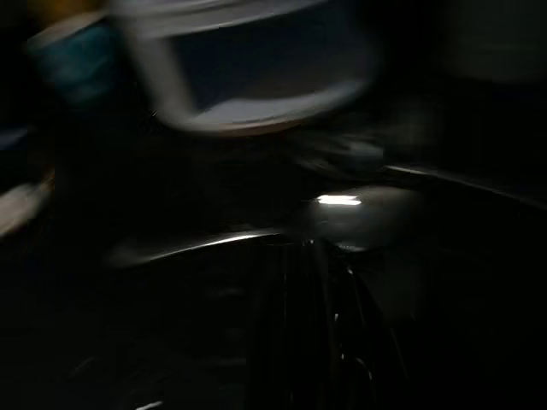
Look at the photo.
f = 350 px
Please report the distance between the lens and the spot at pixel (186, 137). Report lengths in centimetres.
about 33.0 centimetres
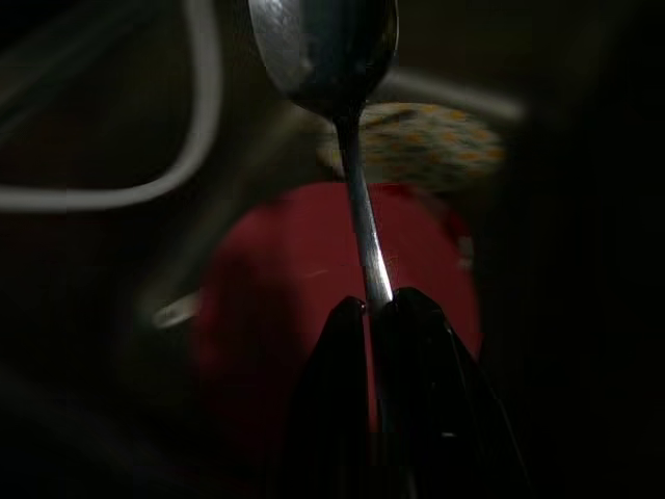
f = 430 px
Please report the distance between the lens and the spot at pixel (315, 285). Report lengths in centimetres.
about 26.6 centimetres
